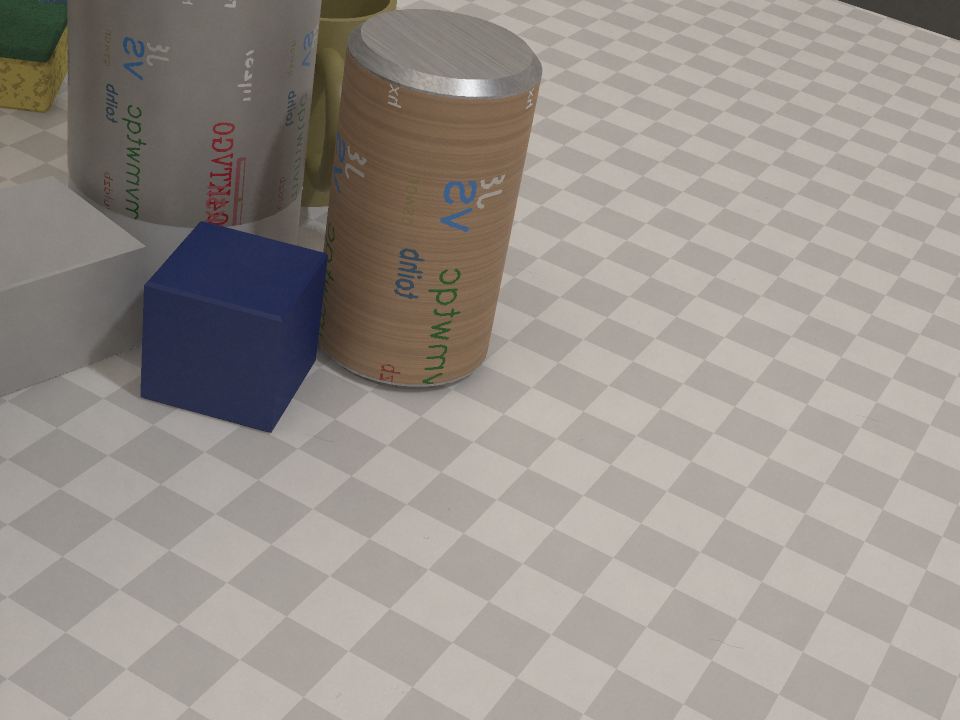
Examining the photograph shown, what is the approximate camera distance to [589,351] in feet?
1.842

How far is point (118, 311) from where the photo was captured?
1.637 ft

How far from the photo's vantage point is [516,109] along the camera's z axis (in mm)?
467

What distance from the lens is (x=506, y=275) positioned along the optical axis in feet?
1.967

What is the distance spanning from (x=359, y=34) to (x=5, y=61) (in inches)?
9.44

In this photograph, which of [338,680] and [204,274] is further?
[204,274]

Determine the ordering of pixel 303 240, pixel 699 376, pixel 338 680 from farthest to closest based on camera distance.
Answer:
pixel 303 240
pixel 699 376
pixel 338 680

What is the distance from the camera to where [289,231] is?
0.547m

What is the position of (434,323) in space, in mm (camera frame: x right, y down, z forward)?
(-16, -13, 502)

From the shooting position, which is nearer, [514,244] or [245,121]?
[245,121]

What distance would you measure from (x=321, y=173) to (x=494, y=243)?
0.112 m

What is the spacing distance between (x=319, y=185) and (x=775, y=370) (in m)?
0.199

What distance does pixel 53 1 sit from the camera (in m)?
0.714

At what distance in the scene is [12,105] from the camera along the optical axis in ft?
2.128

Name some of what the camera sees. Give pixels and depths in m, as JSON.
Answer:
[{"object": "can", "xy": [424, 193], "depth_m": 0.471}]

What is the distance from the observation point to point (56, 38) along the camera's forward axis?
65.1 cm

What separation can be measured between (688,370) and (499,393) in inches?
3.24

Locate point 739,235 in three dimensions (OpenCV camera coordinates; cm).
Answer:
(12.0, -5.8, 66.4)
